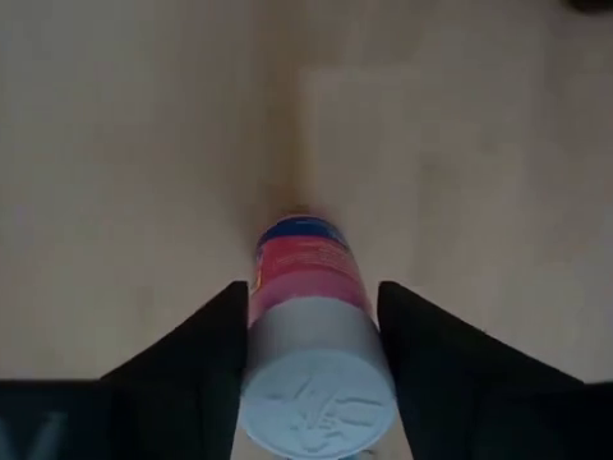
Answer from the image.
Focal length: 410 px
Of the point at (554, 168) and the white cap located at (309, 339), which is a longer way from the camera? The point at (554, 168).
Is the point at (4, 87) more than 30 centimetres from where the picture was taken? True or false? False.
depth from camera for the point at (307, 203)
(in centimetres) 16.0 centimetres.
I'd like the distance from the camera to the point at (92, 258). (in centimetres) 15.0 centimetres.
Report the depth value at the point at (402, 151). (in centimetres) 16.1 centimetres.
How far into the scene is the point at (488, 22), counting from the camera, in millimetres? 149 millimetres.
